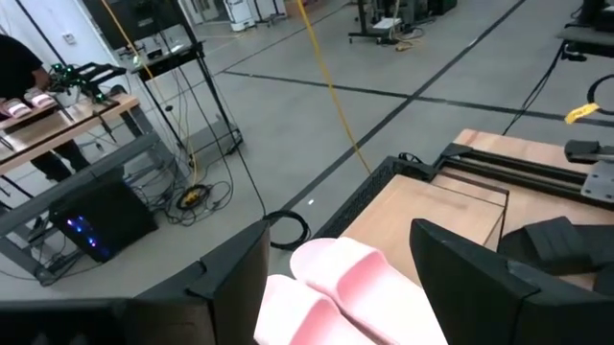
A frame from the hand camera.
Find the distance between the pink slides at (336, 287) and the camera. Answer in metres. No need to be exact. 0.4
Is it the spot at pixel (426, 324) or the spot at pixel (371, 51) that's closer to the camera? spot at pixel (426, 324)
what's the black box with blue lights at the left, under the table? Looks like a desktop PC tower.
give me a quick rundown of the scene A lab or workshop with a grey floor marked by dark lines, seen past black gripper fingers with pink slides between them. A wooden surface with black rails is on the right. At the left, a person in dark clothes stands by another table with equipment on it, and cables run around the floor.
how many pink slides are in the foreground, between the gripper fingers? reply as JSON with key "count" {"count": 2}
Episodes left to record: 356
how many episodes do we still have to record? There are 356 episodes left to record.
